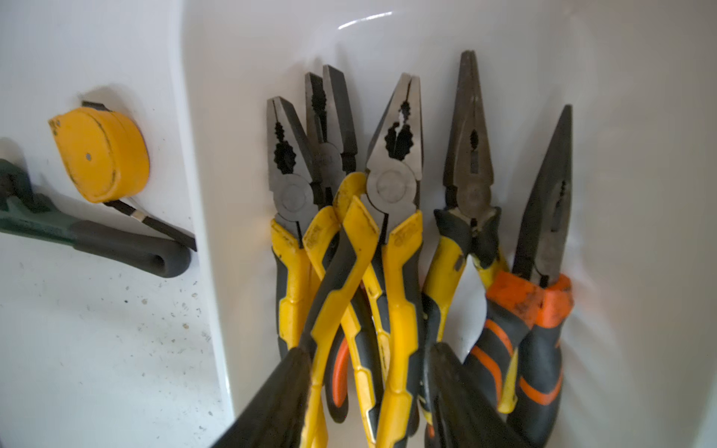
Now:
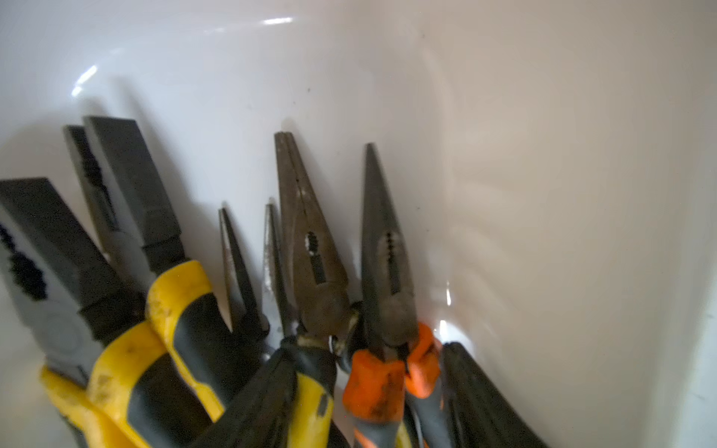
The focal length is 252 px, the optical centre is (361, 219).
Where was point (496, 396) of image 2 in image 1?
on the gripper
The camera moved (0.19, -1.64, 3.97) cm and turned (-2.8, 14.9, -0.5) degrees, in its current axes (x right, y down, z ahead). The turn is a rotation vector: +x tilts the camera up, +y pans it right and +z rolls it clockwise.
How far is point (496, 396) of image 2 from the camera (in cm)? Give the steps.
In image 1: it moves with the camera, so can't triangulate
Depth ≈ 6.7 cm
